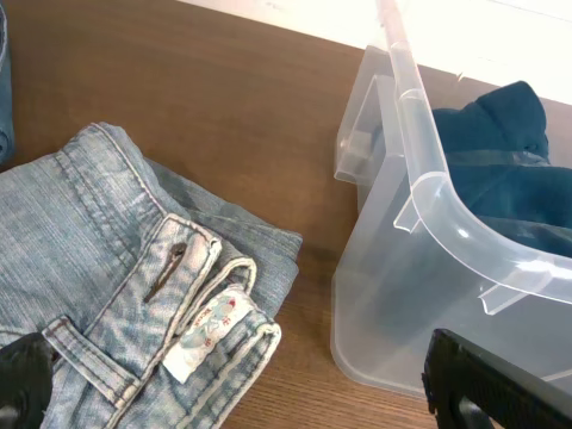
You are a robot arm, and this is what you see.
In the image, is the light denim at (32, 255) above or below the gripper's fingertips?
Above.
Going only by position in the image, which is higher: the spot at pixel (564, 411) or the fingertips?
The fingertips.
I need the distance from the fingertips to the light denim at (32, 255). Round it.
0.14 m.
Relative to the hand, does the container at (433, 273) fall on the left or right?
Right.
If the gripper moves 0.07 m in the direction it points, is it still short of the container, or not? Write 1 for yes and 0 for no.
0
